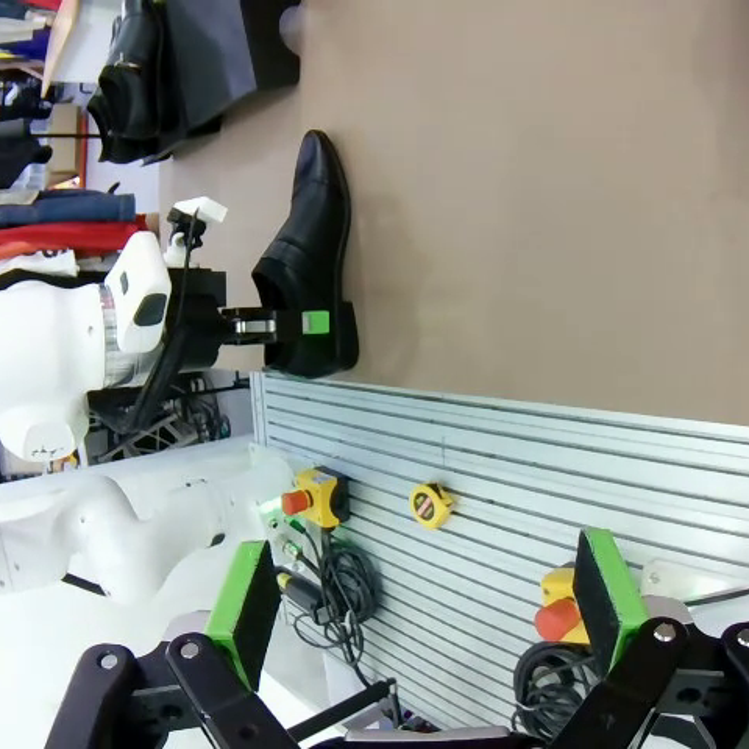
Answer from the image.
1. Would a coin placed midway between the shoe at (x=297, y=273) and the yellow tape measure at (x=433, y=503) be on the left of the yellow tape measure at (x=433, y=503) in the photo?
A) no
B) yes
B) yes
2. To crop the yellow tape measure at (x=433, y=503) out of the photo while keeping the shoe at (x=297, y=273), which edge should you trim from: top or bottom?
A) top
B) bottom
B) bottom
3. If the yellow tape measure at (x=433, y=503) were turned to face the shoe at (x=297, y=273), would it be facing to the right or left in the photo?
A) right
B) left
B) left
